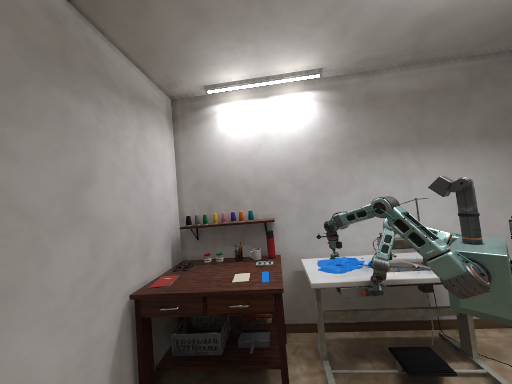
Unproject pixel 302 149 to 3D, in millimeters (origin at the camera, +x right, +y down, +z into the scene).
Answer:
(489, -447, 2064)

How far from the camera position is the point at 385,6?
4.381 ft

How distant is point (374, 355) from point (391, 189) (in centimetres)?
146.8

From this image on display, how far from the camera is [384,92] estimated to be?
2.00 metres

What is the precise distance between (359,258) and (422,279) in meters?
0.52

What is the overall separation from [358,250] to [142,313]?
75.61 inches

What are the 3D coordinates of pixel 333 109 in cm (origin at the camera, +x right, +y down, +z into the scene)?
(81.0, -86.2, 205.0)

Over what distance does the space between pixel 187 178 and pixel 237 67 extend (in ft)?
3.99

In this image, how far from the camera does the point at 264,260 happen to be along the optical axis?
1848mm

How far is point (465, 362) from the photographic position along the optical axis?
58.70 inches

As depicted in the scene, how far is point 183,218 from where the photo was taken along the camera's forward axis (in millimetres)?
2164

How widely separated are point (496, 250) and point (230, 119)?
2112 mm

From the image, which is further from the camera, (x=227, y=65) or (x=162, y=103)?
(x=162, y=103)

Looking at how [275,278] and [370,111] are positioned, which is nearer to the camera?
[275,278]

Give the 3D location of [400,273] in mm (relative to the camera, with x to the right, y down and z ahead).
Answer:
(1023, 577, 1390)

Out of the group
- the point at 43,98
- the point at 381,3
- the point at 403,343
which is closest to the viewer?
the point at 43,98

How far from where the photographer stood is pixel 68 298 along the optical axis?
98.7 cm

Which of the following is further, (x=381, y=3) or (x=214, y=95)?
(x=214, y=95)

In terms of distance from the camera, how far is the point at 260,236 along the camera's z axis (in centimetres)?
207.0

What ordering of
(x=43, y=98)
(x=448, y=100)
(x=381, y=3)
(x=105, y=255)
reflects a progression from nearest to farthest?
(x=43, y=98) → (x=105, y=255) → (x=381, y=3) → (x=448, y=100)

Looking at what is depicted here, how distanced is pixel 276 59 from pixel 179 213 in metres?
1.80

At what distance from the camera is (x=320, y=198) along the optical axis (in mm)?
2024

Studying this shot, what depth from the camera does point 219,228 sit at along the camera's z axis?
2118mm
